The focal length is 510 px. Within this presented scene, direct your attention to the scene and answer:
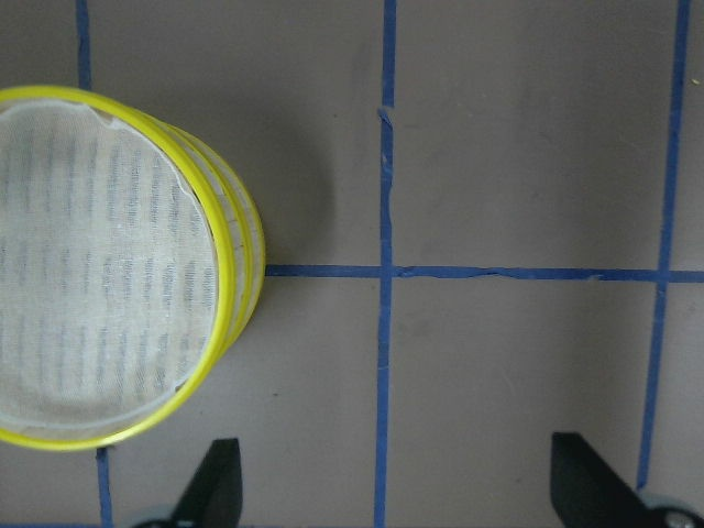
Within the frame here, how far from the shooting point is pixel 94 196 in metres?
0.330

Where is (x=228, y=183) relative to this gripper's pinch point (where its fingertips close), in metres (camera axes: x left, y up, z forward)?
(0.101, 0.115, 0.201)

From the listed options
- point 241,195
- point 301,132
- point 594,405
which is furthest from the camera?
point 594,405

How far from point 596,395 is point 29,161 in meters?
0.475

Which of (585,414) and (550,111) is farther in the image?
(585,414)

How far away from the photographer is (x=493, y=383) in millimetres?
446

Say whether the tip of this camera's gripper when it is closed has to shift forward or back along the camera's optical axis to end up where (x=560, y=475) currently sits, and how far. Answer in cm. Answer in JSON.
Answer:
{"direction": "back", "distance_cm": 2.1}

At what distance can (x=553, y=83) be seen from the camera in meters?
0.413

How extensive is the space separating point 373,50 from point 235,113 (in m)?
0.121

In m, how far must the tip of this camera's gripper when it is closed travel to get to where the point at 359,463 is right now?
0.317

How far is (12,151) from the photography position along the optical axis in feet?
1.066

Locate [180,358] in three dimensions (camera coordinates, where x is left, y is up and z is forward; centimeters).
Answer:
(11.5, -6.3, 34.1)

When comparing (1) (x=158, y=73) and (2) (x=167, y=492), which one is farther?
(2) (x=167, y=492)

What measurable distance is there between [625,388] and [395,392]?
20.3cm

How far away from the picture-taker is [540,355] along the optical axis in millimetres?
444

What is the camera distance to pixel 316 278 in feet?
1.416

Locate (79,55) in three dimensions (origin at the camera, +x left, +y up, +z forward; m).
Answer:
(0.218, 0.166, 0.404)

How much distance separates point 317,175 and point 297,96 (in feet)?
0.212

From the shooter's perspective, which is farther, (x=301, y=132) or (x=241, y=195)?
(x=301, y=132)

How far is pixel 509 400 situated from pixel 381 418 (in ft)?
0.374

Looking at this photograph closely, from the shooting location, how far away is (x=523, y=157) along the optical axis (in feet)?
1.381

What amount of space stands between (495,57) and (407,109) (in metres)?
0.081

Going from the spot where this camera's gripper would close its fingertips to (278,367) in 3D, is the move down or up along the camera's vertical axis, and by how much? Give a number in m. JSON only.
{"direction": "down", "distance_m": 0.032}

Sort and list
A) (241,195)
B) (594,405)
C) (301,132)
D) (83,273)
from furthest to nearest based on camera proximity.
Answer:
(594,405), (301,132), (241,195), (83,273)

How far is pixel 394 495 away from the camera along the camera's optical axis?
1.504ft

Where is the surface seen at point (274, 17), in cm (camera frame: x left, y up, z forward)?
(6.3, 19.5, 40.3)

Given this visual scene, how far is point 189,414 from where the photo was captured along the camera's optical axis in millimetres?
446
